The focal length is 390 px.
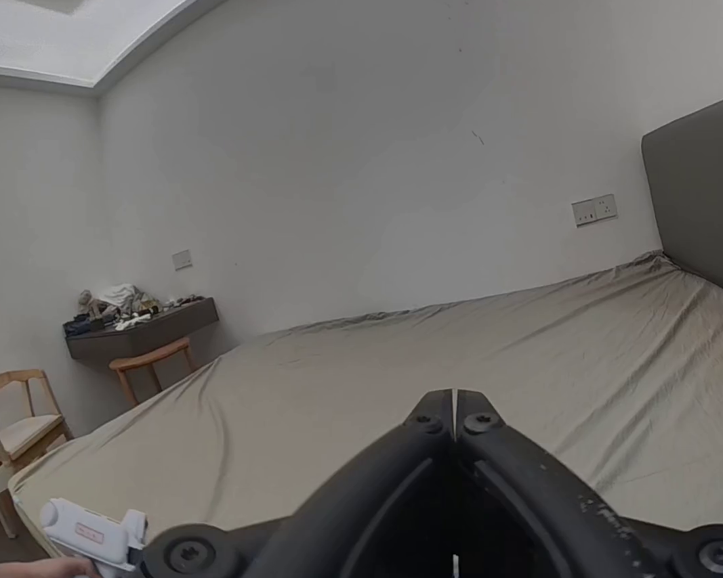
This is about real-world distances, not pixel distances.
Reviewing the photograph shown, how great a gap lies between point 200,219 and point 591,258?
1.994 meters

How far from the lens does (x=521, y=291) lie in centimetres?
145.1

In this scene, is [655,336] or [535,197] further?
[535,197]

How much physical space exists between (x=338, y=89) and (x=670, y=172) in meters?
1.403

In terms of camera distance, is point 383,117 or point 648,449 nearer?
point 648,449

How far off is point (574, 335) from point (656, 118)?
34.72 inches

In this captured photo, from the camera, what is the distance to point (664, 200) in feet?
3.301

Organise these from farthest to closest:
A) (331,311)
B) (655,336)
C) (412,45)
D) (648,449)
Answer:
1. (331,311)
2. (412,45)
3. (655,336)
4. (648,449)

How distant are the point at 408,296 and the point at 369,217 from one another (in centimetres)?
38.6

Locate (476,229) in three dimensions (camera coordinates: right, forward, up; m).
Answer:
(0.461, 1.495, 0.238)

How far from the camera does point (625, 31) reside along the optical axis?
0.962 meters

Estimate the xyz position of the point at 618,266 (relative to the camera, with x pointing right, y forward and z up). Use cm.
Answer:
(101.5, 129.0, 6.4)

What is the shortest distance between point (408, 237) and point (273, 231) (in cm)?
69.8

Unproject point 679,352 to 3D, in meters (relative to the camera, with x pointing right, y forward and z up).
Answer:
(0.631, 0.596, -0.160)

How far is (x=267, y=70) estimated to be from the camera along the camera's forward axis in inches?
66.98

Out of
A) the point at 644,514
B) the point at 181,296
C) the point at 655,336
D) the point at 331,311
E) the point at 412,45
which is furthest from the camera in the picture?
the point at 181,296

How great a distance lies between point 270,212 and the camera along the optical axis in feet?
6.121

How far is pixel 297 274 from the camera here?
1887 mm

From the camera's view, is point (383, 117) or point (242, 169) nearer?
point (383, 117)

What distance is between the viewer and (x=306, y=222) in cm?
179.6

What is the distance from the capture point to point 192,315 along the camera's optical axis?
6.670 ft

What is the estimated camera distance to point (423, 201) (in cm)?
155.1

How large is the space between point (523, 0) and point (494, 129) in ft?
1.946
